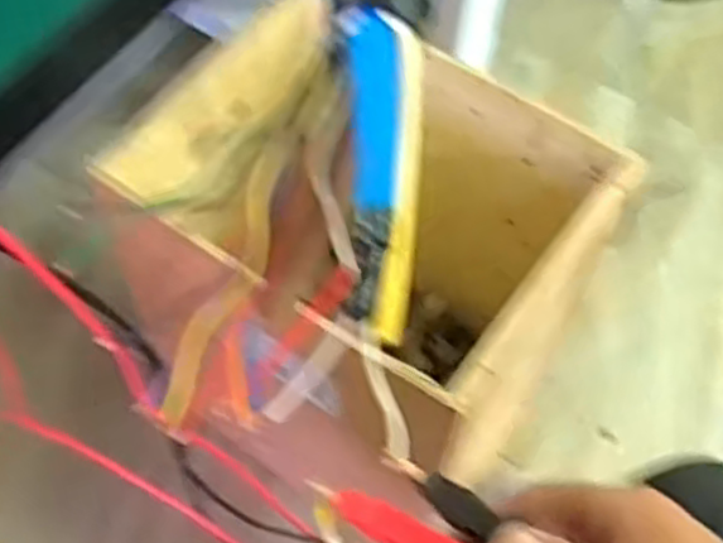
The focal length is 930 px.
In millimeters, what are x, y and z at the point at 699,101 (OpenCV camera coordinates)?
(531, -265, 1509)

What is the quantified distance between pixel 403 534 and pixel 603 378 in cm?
92.6

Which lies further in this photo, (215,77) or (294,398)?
(215,77)

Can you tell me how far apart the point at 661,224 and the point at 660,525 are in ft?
3.668

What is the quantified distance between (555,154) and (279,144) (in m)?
0.491

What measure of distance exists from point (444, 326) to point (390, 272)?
0.779 meters

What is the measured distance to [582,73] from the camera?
1.606m

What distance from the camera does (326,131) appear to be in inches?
14.75

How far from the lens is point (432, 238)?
1.027 m

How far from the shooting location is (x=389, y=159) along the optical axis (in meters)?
0.348

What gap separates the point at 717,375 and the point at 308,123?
1.013 meters

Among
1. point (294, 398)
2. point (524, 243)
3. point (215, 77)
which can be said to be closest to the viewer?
point (294, 398)

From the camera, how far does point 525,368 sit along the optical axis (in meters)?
1.199

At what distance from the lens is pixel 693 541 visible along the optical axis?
31.6 centimetres

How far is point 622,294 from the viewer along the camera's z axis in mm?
1274

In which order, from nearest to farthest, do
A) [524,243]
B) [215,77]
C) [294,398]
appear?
[294,398], [215,77], [524,243]

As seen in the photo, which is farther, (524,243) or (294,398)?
(524,243)

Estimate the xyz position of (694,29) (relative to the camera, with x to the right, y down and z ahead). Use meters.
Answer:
(0.552, -0.399, 1.599)

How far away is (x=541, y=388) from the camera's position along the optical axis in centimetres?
120.0

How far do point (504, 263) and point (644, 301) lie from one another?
34.3 cm

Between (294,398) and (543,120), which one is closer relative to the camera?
(294,398)

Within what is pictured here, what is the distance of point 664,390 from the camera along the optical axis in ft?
3.976

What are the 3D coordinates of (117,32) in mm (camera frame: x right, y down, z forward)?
(-98, -95, 374)
